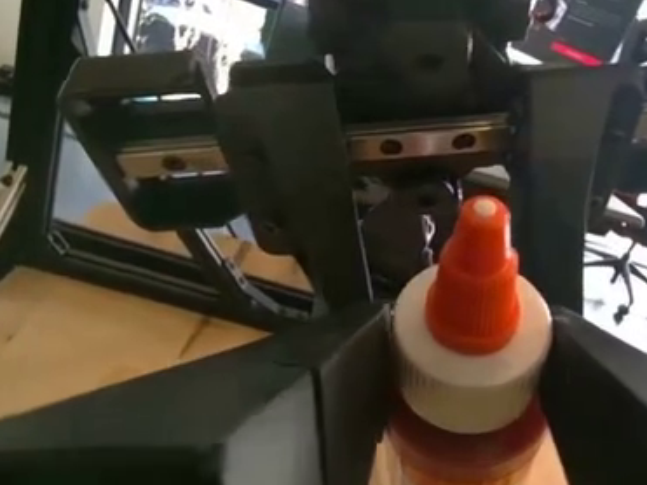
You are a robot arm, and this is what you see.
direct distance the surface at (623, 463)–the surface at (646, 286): 3888 millimetres
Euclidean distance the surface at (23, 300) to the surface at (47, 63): 220 millimetres
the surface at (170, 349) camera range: 571 millimetres
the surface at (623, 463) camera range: 66 millimetres
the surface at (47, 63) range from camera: 530 millimetres
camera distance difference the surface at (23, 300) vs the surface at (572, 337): 497 millimetres
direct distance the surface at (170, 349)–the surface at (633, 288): 3436 millimetres
